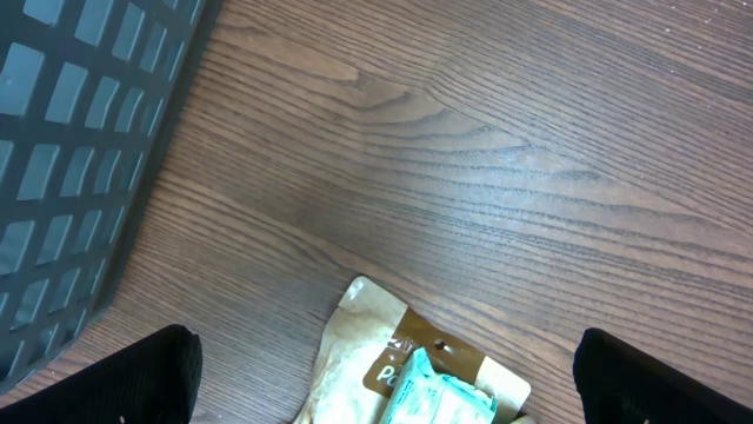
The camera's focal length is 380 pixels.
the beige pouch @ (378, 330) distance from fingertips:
18 cm
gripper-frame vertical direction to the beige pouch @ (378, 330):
down
